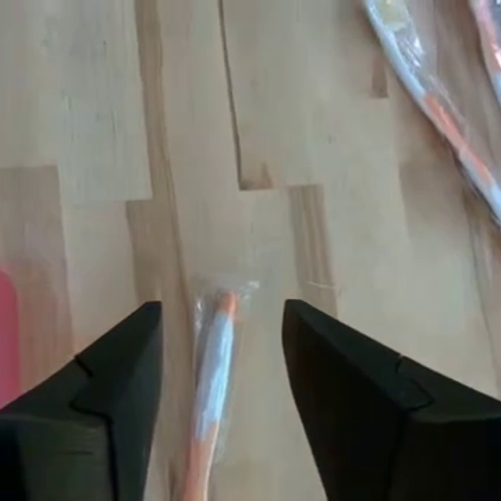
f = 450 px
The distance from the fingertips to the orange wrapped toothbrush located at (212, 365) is 10.9 cm.
